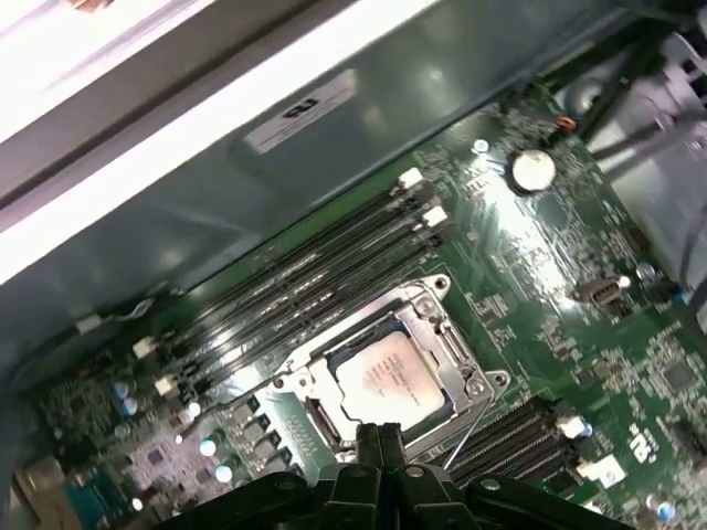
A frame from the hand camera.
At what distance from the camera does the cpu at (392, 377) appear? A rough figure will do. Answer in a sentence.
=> In camera coordinates, the cpu at (392, 377) has a depth of 21 centimetres.
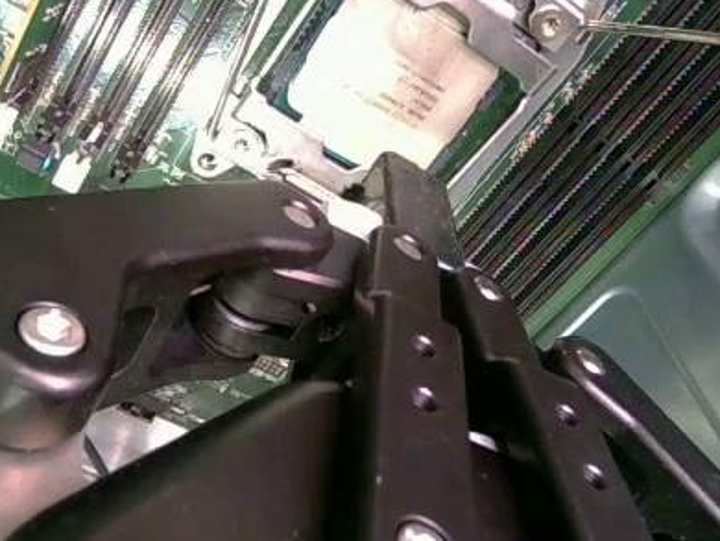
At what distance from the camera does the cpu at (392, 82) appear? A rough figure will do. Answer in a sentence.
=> In camera coordinates, the cpu at (392, 82) has a depth of 18 centimetres.
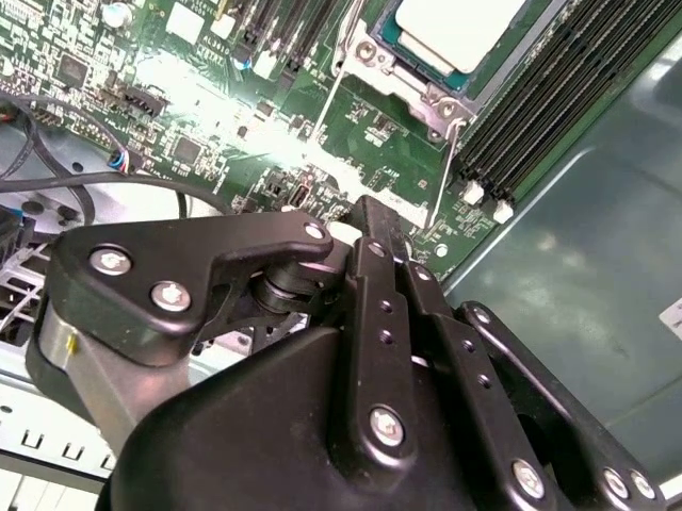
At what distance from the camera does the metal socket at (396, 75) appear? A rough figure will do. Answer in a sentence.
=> In camera coordinates, the metal socket at (396, 75) has a depth of 19 centimetres.
